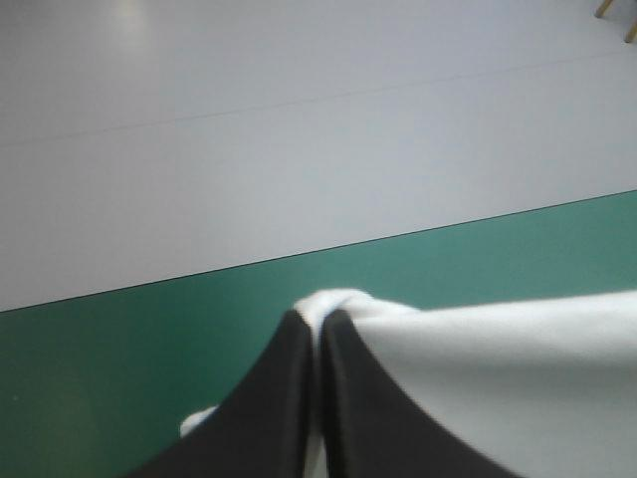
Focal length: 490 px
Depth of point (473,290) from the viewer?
The depth is 612 mm.

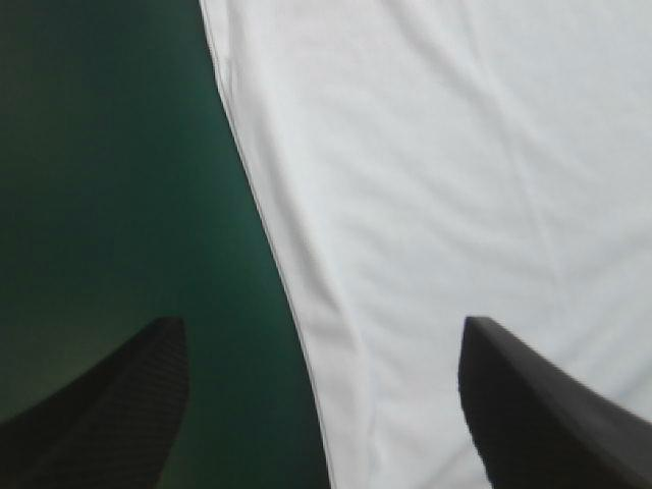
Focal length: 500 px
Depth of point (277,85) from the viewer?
The depth is 281 mm.

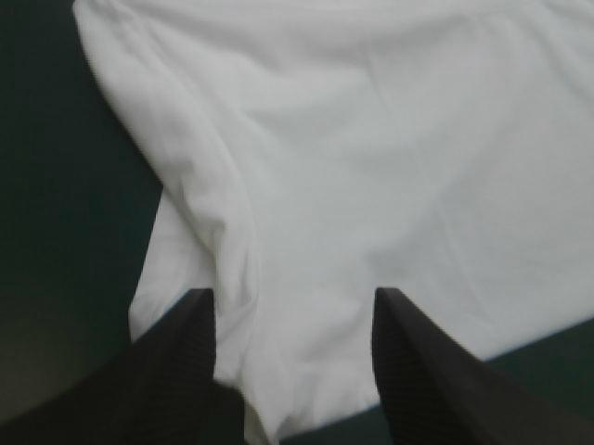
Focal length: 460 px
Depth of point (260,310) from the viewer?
The depth is 250 mm.

